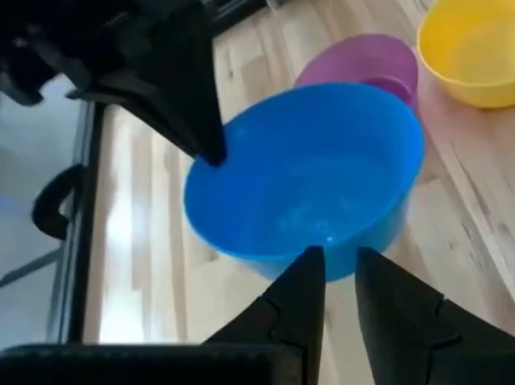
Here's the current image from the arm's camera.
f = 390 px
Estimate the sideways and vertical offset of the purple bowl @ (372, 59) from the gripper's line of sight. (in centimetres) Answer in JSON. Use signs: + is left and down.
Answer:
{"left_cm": -5.1, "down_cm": -5.8}
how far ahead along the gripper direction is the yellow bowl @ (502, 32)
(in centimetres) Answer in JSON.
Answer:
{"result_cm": 27.8}
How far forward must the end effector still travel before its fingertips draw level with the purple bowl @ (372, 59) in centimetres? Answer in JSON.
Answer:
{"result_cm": 30.1}
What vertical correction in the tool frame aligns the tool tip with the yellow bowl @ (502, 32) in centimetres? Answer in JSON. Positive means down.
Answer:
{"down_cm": -8.2}
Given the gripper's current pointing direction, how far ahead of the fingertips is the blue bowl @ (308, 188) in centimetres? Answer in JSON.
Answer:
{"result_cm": 11.7}
